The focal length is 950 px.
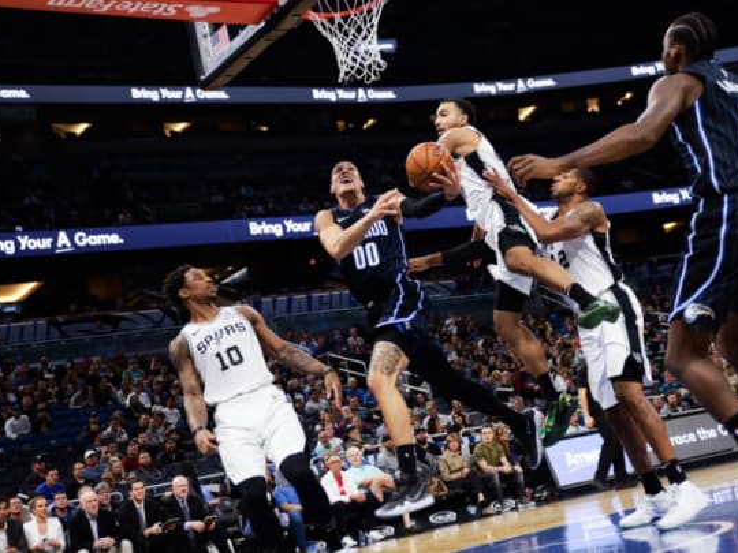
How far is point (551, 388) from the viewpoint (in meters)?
6.74

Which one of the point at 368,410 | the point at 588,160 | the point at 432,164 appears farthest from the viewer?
the point at 368,410

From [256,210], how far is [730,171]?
24282mm

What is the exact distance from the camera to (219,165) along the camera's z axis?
109 feet

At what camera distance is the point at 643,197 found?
105 ft

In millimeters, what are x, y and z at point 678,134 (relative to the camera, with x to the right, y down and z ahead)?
(1522, -699, 4597)

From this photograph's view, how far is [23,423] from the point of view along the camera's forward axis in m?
16.2

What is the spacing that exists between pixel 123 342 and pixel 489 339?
8.40 m

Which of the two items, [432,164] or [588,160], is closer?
[588,160]

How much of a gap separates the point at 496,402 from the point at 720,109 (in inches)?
113

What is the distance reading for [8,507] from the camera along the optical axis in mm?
10659

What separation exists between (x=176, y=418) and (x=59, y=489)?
13.6ft

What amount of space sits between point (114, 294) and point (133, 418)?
15.2 metres

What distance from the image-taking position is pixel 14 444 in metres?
15.9

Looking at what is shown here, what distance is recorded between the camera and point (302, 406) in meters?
16.5

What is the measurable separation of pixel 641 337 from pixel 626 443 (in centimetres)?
77

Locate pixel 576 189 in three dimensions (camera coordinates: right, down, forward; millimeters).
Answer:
(1548, -654, 7028)

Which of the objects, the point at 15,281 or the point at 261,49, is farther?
the point at 15,281

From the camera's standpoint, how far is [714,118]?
450cm

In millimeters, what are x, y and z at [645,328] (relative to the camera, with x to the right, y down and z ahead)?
(6627, 1245, 22428)

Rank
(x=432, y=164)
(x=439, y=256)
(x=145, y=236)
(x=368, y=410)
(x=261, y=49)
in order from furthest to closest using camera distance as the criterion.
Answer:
1. (x=145, y=236)
2. (x=368, y=410)
3. (x=261, y=49)
4. (x=439, y=256)
5. (x=432, y=164)

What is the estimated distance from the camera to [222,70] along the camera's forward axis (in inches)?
370

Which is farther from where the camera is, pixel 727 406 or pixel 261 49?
pixel 261 49
